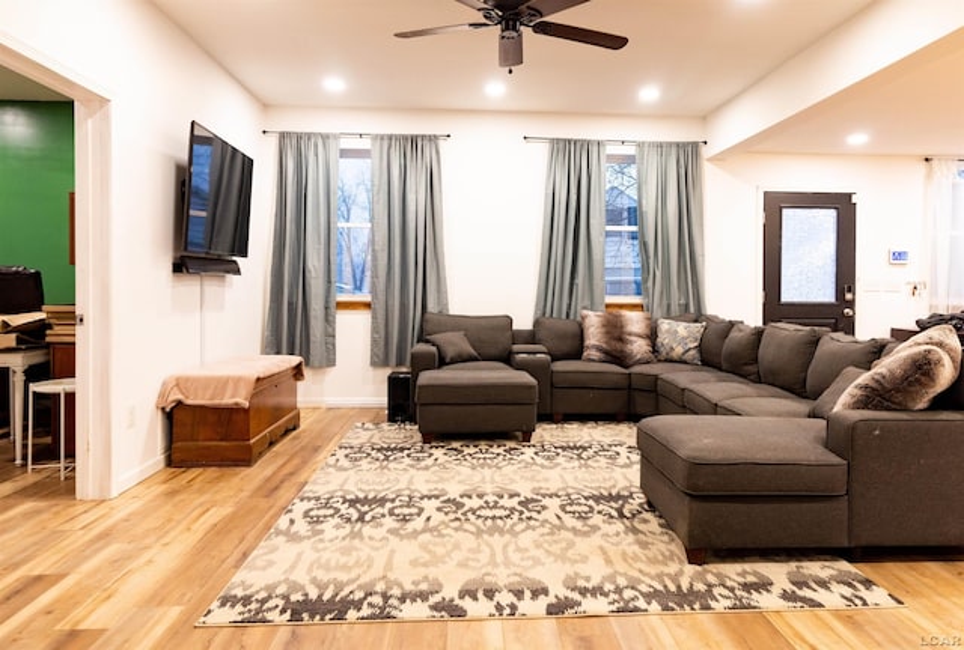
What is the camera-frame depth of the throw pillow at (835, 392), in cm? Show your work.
Edges: (857, 367), (814, 417)
True size across the view ≈ 33.8 cm
Size in the image = √((857 - 814)² + (417 - 367)²) = 66 px
Focal length ≈ 580 px
Depth = focal length × true size / size in the image = 580 × 33.8 / 66 = 297.0 cm
